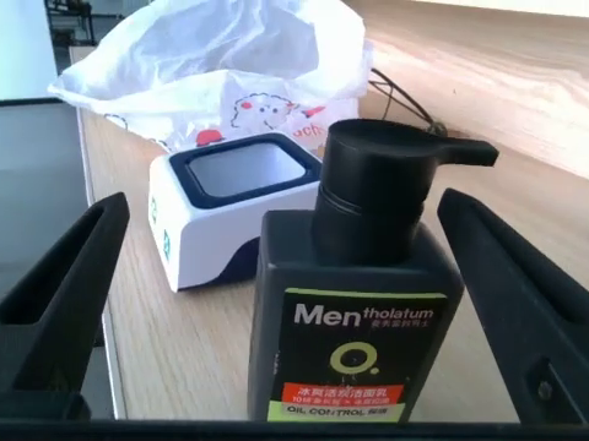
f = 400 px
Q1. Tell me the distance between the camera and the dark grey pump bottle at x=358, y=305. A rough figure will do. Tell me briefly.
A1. Its depth is about 123 mm.

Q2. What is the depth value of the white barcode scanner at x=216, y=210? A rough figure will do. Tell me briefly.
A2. Around 225 mm.

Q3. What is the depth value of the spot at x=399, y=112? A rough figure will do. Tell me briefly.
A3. 616 mm or so.

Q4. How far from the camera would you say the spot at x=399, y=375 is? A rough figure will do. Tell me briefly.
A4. It's roughly 141 mm from the lens.

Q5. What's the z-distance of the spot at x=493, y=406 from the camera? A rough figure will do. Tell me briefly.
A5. About 209 mm.

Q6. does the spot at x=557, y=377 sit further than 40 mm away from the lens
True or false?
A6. true

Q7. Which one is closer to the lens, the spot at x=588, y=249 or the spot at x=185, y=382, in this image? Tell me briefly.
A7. That would be the spot at x=185, y=382.

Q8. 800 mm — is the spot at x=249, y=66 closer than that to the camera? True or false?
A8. true

